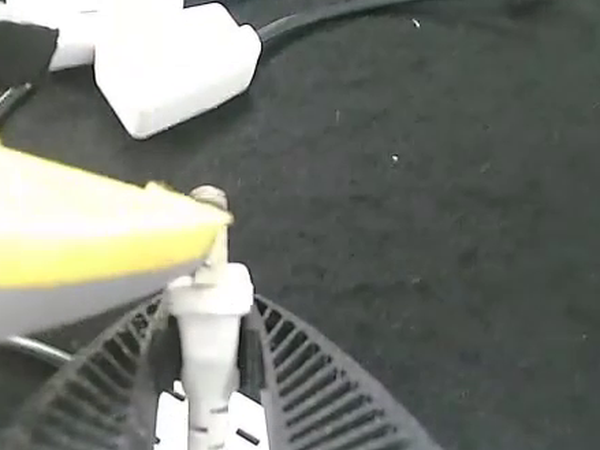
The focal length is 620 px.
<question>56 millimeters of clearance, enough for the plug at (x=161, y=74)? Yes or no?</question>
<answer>yes</answer>
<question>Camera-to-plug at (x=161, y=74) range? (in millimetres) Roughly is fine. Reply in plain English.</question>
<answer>I'd say 192 millimeters.</answer>
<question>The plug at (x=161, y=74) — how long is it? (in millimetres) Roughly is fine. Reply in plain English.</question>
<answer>Maybe 53 millimeters.</answer>
